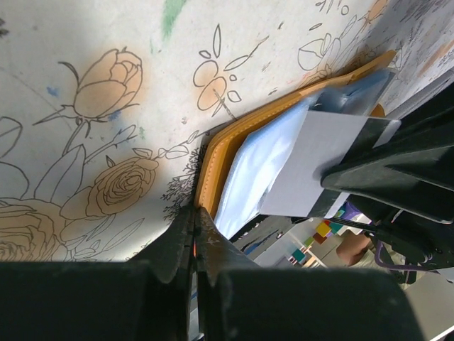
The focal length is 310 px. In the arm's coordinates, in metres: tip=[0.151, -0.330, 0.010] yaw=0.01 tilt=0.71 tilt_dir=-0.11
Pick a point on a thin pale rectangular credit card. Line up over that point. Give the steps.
Thin pale rectangular credit card: at (321, 153)
Spot straight below the gripper: (189, 208)
Gap right in the image ≈ 0.079 m
Gap up in the image ≈ 0.000 m
Image right, in the arm's axes = (cos(yaw), sin(yaw)) = (cos(0.01), sin(0.01)) = (1.000, 0.010)
Image up, in the arm's axes = (-sin(yaw), cos(yaw)) = (-0.010, 1.000)
Move = gap right · image right + gap up · image up = 0.079 · (1.000, 0.010) + 0.000 · (-0.010, 1.000) = (0.079, 0.001) m
Goal = tip + move = (0.151, -0.330) + (0.079, 0.001) = (0.230, -0.329) m
Distance to move = √(0.079² + 0.001²) = 0.079 m
Already lined up (within 0.02 m)? 0.079 ≥ 0.02, so no
